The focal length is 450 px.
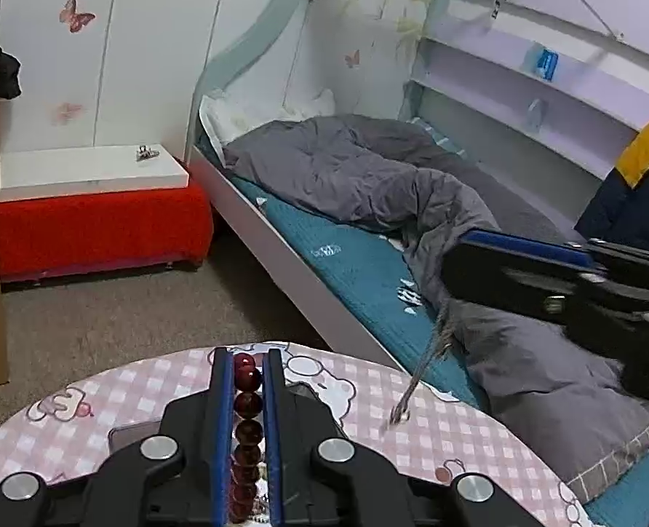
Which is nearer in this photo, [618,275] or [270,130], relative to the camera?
[618,275]

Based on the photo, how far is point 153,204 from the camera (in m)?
1.36

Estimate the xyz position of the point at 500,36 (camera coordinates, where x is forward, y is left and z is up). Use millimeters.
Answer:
(1790, -861, 1025)

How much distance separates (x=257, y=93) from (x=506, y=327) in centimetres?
137.1

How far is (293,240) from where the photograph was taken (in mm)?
1220

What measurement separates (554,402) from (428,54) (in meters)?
1.92

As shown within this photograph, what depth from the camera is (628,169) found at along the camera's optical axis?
124.1 cm

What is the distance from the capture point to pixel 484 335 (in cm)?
87.1

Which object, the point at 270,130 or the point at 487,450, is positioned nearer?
the point at 487,450

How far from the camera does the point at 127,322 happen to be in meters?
1.33

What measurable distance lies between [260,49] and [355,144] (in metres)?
0.54

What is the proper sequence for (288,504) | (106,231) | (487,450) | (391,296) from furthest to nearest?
1. (106,231)
2. (391,296)
3. (487,450)
4. (288,504)

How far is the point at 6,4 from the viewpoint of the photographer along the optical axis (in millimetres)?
977

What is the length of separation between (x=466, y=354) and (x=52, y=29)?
1.54 meters

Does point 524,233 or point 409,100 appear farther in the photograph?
point 409,100

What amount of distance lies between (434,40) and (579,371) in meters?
1.79

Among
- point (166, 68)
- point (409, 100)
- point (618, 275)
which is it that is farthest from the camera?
point (409, 100)

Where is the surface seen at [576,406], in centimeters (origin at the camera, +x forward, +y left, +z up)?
(70.3, -47.2, -25.8)

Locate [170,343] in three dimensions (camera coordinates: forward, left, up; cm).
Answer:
(132.4, 47.2, -25.3)

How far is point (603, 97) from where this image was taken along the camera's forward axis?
4.815ft

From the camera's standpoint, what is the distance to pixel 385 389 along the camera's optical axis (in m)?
0.42

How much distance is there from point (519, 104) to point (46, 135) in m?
1.92

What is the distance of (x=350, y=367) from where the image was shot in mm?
427
